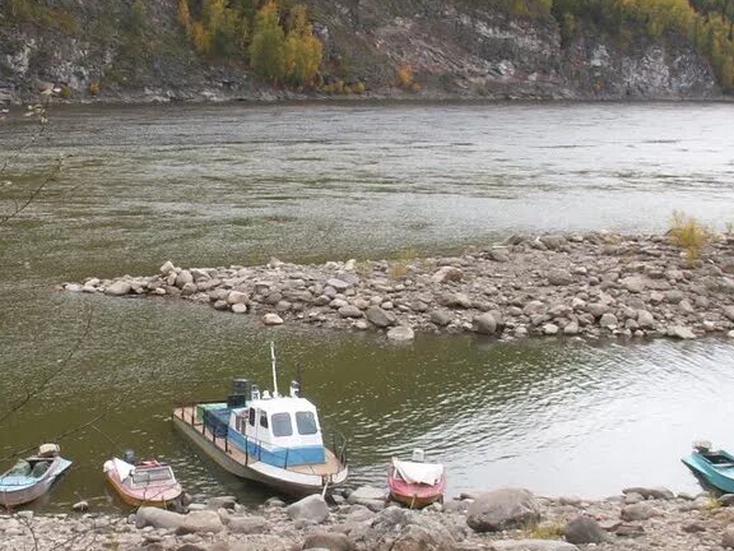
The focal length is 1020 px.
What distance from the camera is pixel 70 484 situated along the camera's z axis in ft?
54.8

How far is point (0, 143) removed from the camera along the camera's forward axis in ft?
171

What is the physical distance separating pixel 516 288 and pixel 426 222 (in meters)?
11.0

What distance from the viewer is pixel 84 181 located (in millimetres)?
45713

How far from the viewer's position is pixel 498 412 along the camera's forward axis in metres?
21.5

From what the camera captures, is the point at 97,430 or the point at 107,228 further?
the point at 107,228

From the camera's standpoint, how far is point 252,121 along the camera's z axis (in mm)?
78514

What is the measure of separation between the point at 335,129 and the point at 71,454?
59.2 m

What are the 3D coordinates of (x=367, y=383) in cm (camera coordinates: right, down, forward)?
(1, 240, 2252)

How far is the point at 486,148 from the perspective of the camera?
221 ft

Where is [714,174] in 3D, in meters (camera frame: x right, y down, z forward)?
(19.27, -5.60, 58.14)

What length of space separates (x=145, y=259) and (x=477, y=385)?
1338 centimetres

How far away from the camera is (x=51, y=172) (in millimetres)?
5446

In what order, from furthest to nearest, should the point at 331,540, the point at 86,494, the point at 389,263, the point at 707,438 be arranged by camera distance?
the point at 389,263, the point at 707,438, the point at 86,494, the point at 331,540

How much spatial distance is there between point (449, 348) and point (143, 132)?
4546cm

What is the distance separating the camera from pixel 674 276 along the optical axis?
101ft

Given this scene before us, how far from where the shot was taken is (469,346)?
2575 cm

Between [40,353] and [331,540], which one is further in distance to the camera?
[40,353]

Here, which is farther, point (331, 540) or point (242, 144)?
point (242, 144)

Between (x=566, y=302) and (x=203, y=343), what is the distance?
408 inches

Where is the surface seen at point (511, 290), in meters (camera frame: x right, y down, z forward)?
(4.12, 0.43, 29.41)

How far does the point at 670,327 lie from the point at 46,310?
54.6 feet

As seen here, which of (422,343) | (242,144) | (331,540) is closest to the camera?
(331,540)
